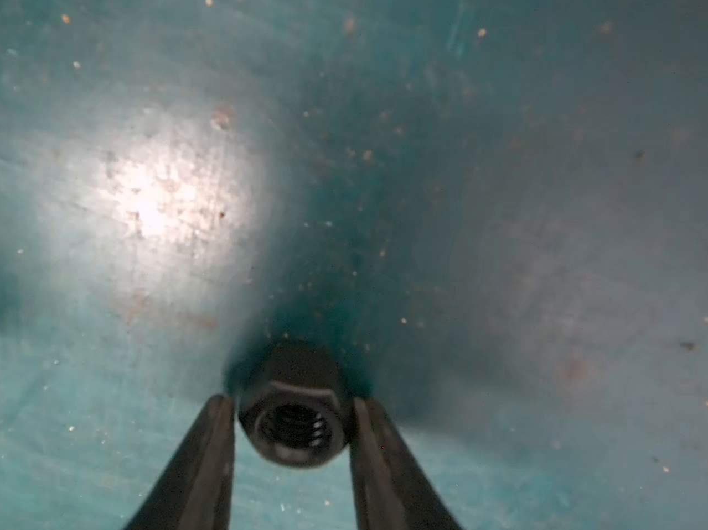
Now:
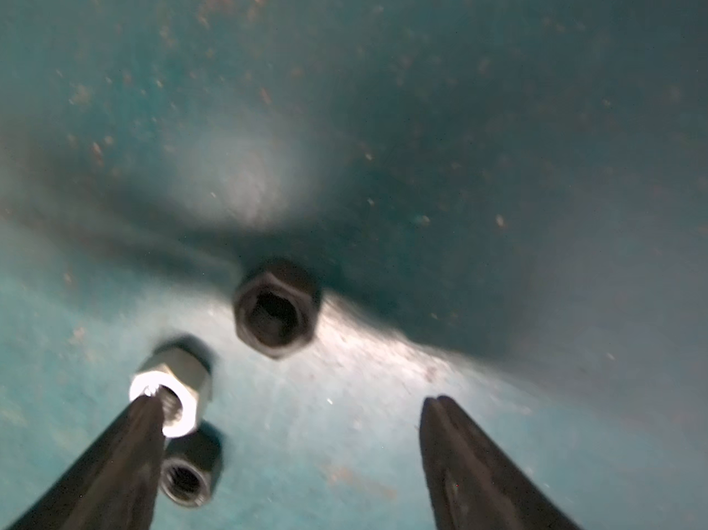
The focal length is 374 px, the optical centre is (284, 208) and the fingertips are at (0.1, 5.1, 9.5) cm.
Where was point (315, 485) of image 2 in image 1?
[107, 329]
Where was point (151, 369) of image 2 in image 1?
out of view
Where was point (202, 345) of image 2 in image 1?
out of view
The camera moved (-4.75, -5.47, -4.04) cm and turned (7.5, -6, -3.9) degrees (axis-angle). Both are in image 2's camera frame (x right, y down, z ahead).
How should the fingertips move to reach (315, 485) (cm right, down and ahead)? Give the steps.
Same point in image 1: (107, 329)
Lens distortion: small
With the camera's turn undone = (107, 329) rotated by (-7.5, 6, 3.9) degrees = (136, 368)
Disparity in x = 136 - 315 = -179 px
Pixels from centre = 136 - 284 = -148 px
Depth = (focal length × move right - pixels from centre × move ahead) / disparity = (374 × (-4.75) - (-148) × (-4.04)) / (-179) = (-1776.5 - 597.92) / (-179) = -2374.42 / (-179) = 13.3 cm
Right of the camera ≈ 1.1 cm
Down from the camera ≈ 9.3 cm
From the fingertips = (right, down, depth) - fingertips = (1.1, 9.3, 13.3) - (0.1, 5.1, 9.5) = (1.0, 4.2, 3.8) cm
Between the fingers? no
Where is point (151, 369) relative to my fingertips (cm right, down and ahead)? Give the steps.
Same point in image 1: out of view, so can't triangulate
Depth by eye ≈ 12.5 cm
Right of the camera ≈ -4.5 cm
Down from the camera ≈ 5.1 cm
From the fingertips = (right, down, depth) - fingertips = (-4.5, 5.1, 12.5) - (0.1, 5.1, 9.5) = (-4.6, 0.0, 3.0) cm
Between the fingers? no
